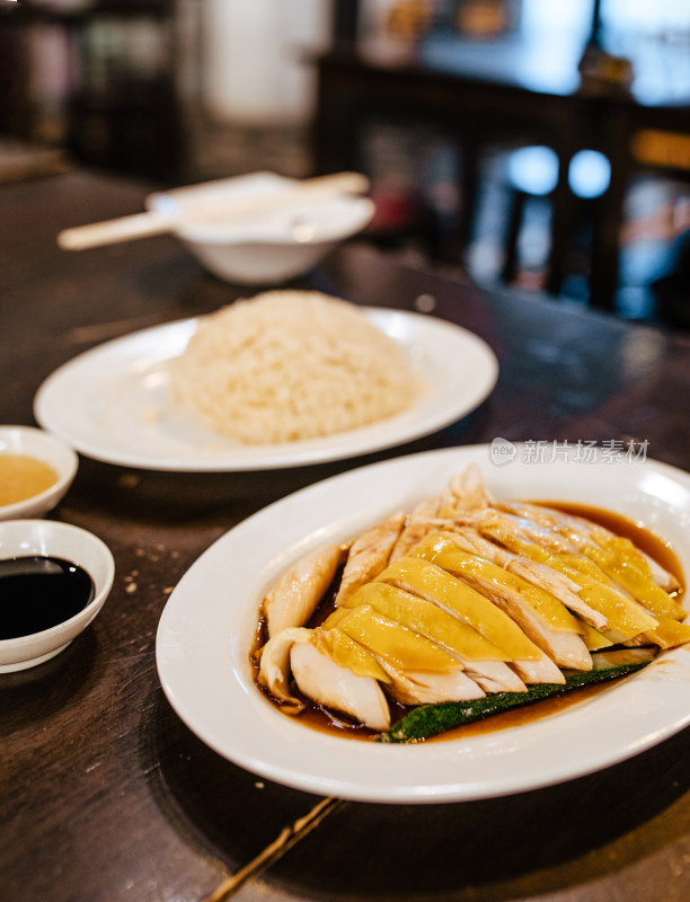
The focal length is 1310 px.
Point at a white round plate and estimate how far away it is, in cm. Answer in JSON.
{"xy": [169, 440], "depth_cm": 65.8}
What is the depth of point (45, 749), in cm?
48.4
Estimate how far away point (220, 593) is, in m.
0.514
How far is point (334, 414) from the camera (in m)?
0.645
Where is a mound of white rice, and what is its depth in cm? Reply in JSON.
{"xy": [290, 370], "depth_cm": 64.9}
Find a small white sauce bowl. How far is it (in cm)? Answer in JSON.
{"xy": [268, 231], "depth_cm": 86.1}
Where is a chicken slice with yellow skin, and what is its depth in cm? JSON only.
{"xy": [519, 568], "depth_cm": 50.1}
